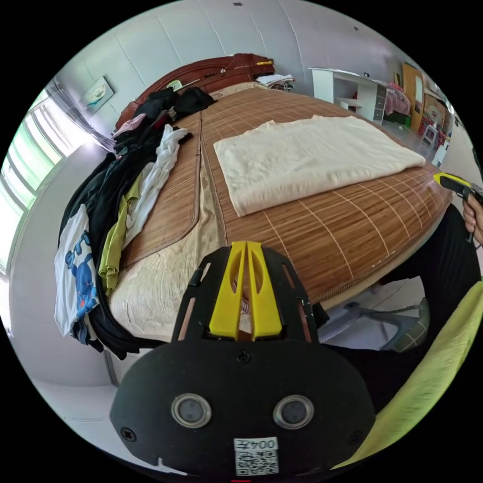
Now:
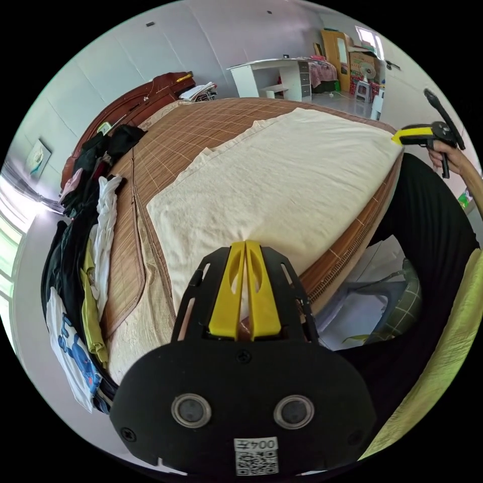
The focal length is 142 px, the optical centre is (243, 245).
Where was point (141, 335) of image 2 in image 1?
[176, 267]
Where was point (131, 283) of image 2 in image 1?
[178, 220]
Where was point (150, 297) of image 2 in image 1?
[200, 235]
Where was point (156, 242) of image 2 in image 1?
[219, 191]
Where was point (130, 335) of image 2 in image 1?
[160, 266]
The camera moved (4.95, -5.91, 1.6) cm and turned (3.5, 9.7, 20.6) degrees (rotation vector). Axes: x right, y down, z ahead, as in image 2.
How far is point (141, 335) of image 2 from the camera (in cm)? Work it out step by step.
Match in image 1: (176, 267)
Lens distortion: too large to triangulate
Depth ≈ 16.4 cm
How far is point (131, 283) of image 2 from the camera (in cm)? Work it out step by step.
Match in image 1: (178, 220)
Lens distortion: too large to triangulate
Depth ≈ 25.0 cm
